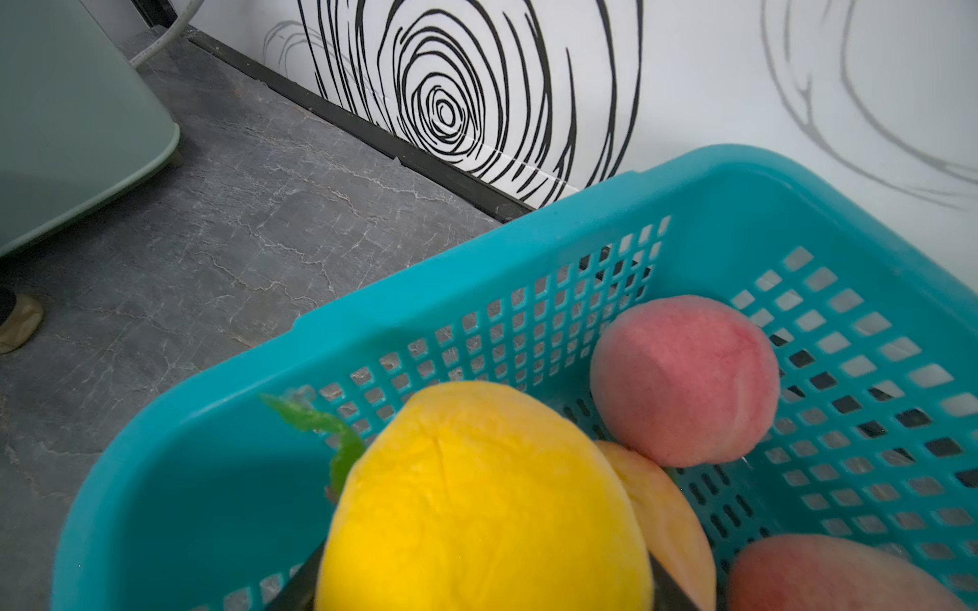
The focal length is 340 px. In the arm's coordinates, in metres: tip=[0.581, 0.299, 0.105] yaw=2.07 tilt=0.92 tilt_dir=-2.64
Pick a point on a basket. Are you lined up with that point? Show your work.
Basket: at (370, 322)
Where the gripper would land if lowered straight down: (479, 491)
Error right in the image ~ -0.036 m
Error up in the image ~ 0.046 m
Image right, in the arm's axes = (cos(yaw), sin(yaw)) = (cos(2.07), sin(2.07)) = (-0.479, 0.878)
Image up, in the arm's axes = (-sin(yaw), cos(yaw)) = (-0.878, -0.479)
Move = error right * image right + error up * image up = -0.036 * (-0.479, 0.878) + 0.046 * (-0.878, -0.479) = (-0.023, -0.054) m
Target = tip + move = (0.581, 0.299) + (-0.023, -0.054) = (0.558, 0.245) m
Length of the move = sqrt((-0.023)**2 + (-0.054)**2) = 0.059 m
Lined up (within 0.02 m)? 0.059 >= 0.02, so no
